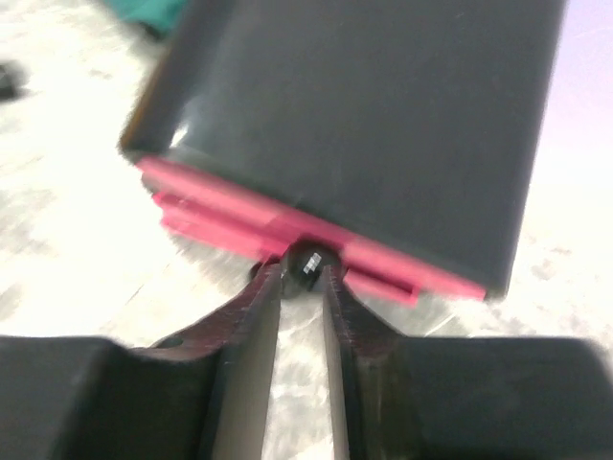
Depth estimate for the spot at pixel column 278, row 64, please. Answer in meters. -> 0.150
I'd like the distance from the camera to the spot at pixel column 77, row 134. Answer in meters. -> 0.292
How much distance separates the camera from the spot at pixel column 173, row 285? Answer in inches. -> 11.8
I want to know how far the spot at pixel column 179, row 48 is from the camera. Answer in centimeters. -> 14.1
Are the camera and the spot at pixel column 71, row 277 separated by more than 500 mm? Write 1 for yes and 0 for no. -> 0
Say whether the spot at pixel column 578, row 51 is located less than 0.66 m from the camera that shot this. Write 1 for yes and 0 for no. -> 1
